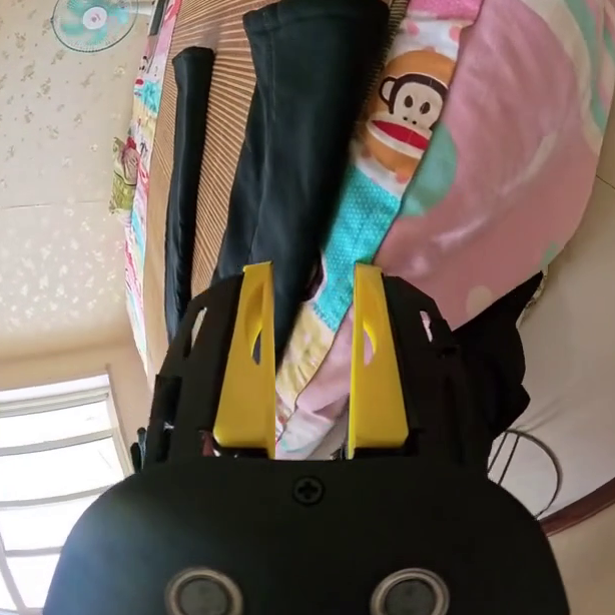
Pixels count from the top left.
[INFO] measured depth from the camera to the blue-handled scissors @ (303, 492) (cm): no blue-handled scissors visible
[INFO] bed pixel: (468, 115)
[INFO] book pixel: not visible
